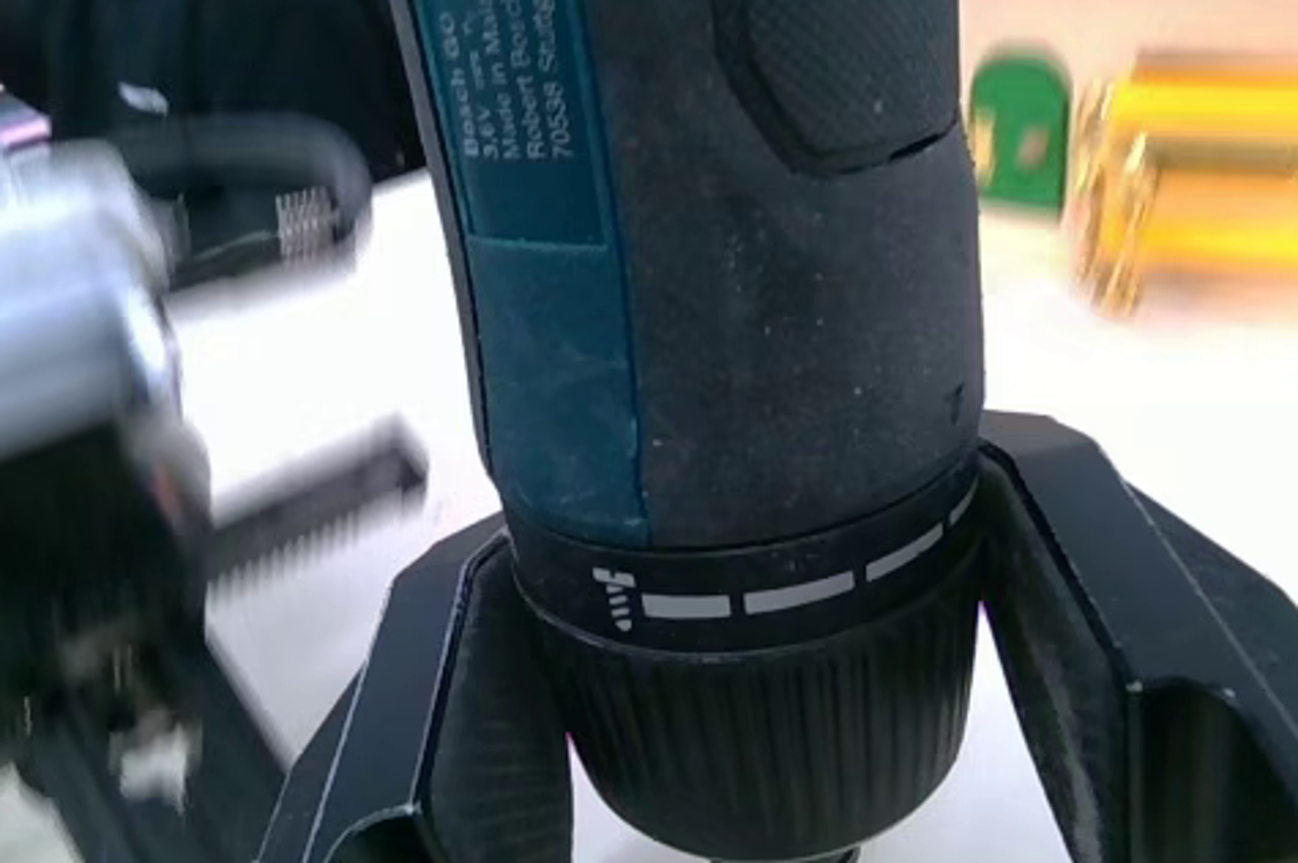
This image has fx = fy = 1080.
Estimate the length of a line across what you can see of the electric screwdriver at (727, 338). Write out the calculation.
Actual span ≈ 3.5 cm
Opposite edges: (469, 355), (979, 323)
Span in pixels = √((979 − 469)² + (355 − 323)²) = 511 px
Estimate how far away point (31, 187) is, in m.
0.108
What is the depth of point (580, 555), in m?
0.073
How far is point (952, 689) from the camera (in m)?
0.084
